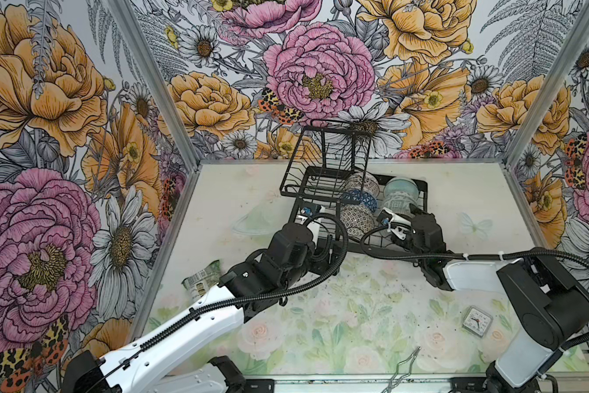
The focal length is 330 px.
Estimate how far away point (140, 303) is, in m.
0.943
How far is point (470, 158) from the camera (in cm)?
129.4
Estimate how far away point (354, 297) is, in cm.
91.1
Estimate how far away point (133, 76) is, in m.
0.922
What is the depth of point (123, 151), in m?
0.873
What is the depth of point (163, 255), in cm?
104.5
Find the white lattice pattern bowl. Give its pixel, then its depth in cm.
(366, 182), 111.8 cm
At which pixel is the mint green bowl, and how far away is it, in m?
(400, 185), 1.070 m
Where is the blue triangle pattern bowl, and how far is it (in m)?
(367, 200), 1.071 m
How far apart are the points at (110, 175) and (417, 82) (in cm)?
88.8
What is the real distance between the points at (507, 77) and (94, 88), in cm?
112.4
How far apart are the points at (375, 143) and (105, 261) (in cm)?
88.7
